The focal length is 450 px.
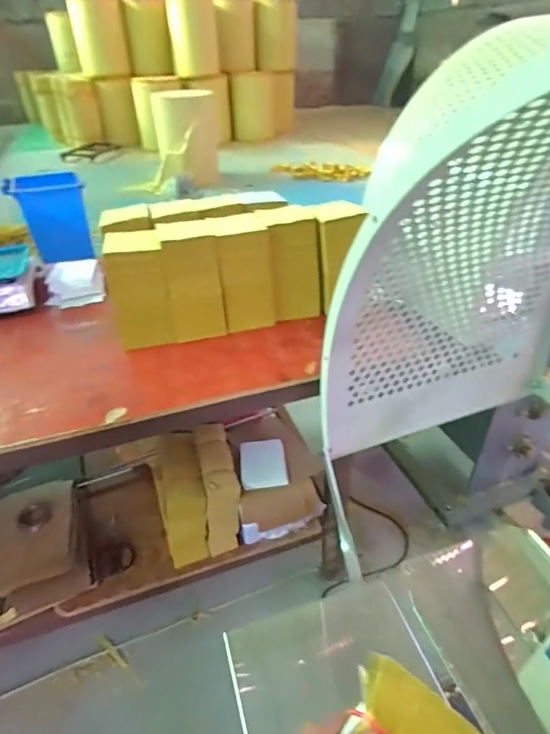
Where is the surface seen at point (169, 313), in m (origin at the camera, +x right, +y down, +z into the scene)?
(-0.241, -0.123, 1.023)

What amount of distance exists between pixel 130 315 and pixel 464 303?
0.70m

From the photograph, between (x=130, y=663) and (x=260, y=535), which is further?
(x=130, y=663)

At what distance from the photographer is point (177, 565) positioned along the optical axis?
109.6cm

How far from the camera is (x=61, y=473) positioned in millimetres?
1360

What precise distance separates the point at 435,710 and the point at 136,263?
0.88 metres

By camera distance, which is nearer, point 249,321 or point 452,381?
point 452,381

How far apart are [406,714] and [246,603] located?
1.00 metres

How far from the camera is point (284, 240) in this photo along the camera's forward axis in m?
1.01

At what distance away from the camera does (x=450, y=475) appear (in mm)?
1707

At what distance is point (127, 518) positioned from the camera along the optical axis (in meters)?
1.26

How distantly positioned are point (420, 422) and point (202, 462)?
1.829ft

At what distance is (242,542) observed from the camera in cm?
113.6

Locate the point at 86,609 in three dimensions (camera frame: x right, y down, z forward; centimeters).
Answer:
(-44.3, 57.0, 104.3)

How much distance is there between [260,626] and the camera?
134.3cm

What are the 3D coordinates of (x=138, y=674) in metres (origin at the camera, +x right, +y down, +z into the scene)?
(-0.387, 0.872, 1.257)

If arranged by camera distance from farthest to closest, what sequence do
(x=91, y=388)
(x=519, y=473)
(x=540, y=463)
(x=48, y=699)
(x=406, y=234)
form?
(x=540, y=463)
(x=519, y=473)
(x=48, y=699)
(x=91, y=388)
(x=406, y=234)

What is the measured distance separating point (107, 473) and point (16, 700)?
2.016ft

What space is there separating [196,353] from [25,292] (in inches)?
21.08

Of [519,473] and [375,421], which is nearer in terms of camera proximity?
[375,421]

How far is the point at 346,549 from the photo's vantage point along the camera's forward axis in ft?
2.42

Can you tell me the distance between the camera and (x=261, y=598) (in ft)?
4.47

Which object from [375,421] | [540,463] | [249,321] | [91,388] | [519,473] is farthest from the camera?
[540,463]
